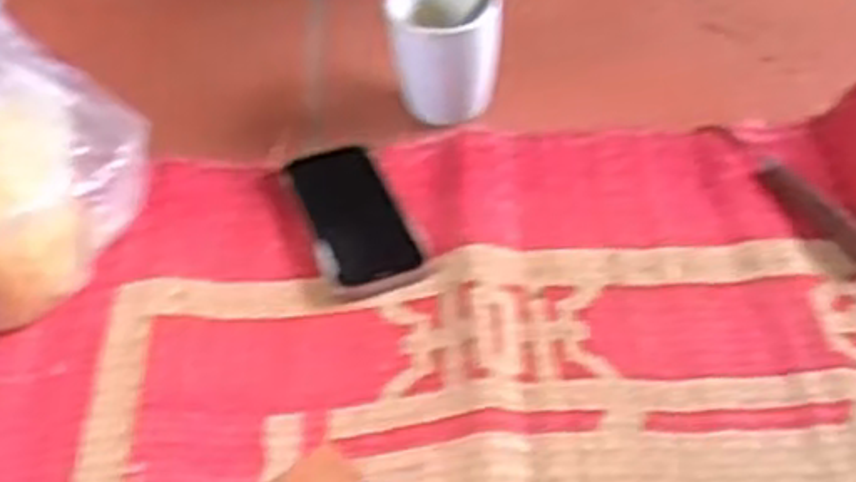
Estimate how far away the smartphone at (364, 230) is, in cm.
88.9
